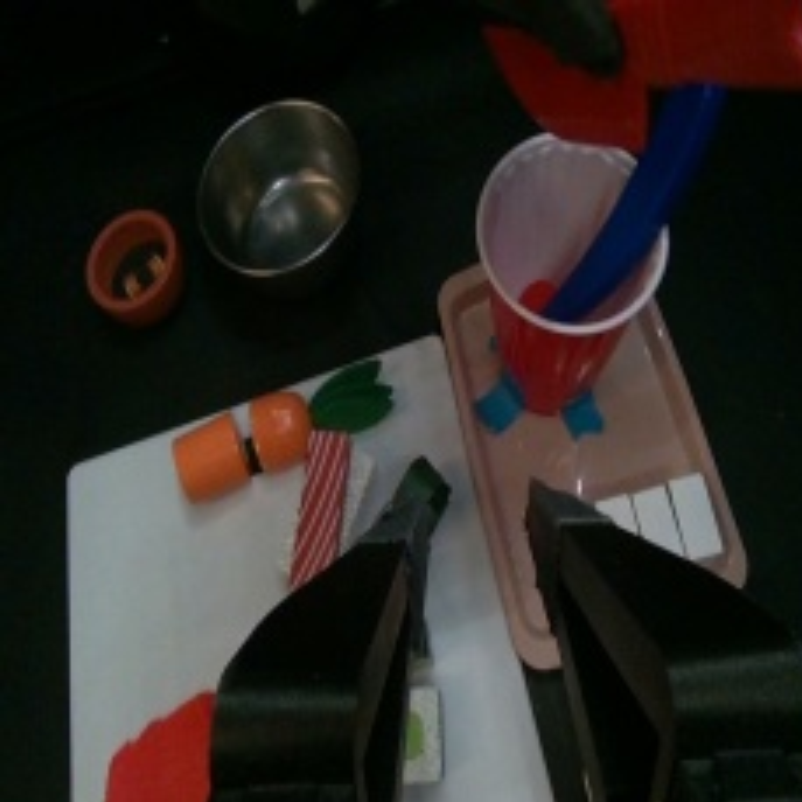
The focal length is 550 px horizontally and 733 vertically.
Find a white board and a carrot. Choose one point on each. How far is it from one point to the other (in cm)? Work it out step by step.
White board: at (211, 649), depth ≈ 32.7 cm
Carrot: at (281, 439), depth ≈ 33.8 cm
Gap in the image plane ≈ 10.2 cm
Depth gap = 33.8 − 32.7 = 1.1 cm
Total distance = √(gap in the image plane² + depth gap²) = √(10.2² + 1.1²) = 10.3 cm
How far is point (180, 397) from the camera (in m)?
0.381
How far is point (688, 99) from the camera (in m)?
0.237
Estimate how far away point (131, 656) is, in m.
0.328
